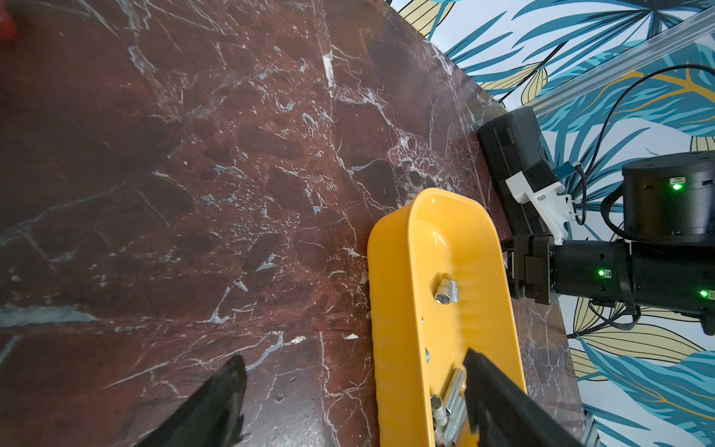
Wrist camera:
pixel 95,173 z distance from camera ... 13 centimeters
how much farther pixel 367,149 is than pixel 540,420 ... 21 centimeters
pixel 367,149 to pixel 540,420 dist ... 25 centimeters
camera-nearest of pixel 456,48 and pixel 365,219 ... Pixel 365,219
